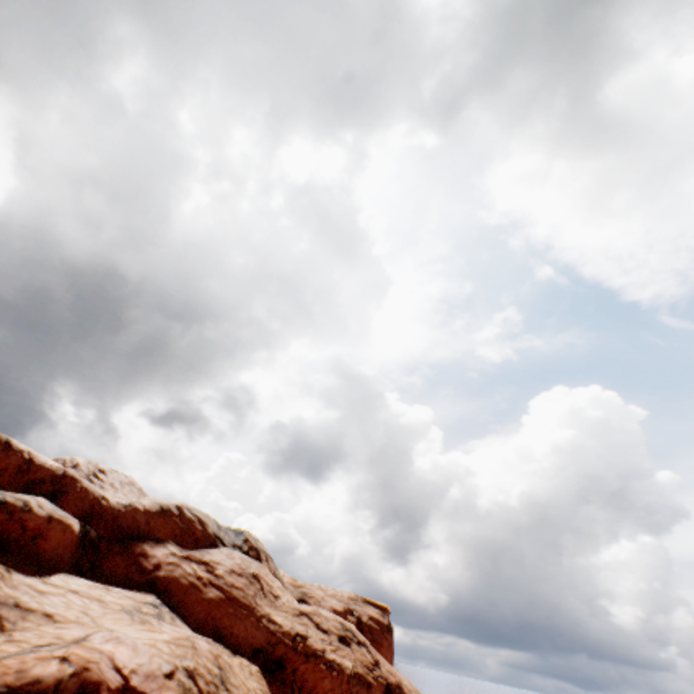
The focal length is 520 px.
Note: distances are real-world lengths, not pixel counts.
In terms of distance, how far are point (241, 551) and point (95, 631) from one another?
17422mm

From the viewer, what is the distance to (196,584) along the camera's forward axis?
89.7ft

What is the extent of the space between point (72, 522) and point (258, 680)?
12.2 metres

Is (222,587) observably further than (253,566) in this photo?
No

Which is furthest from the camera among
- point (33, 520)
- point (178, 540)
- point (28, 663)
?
point (178, 540)

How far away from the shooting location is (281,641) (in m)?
26.9

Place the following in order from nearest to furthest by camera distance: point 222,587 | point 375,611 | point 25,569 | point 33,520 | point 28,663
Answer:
point 28,663 < point 25,569 < point 33,520 < point 222,587 < point 375,611

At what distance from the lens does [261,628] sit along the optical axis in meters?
27.2

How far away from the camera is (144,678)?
15.4m

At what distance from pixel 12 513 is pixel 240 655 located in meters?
13.2

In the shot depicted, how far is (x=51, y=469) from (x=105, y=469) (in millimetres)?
12157

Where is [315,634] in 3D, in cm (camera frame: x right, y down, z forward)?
(-197, 1712, 2926)

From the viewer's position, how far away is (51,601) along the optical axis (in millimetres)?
19105

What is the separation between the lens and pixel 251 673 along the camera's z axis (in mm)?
23663

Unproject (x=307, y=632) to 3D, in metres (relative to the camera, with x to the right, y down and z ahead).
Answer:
(-2.40, 16.66, 28.59)

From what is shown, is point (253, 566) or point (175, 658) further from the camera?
point (253, 566)

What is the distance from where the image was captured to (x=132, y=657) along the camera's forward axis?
15974mm

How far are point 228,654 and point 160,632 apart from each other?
6551 mm

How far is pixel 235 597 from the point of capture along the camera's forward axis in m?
28.3

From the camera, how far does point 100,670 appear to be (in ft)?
47.3

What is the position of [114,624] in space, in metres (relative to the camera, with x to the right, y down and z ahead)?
(-9.35, 11.23, 19.16)

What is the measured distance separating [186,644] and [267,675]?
9.09m

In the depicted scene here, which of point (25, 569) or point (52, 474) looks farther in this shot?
point (52, 474)
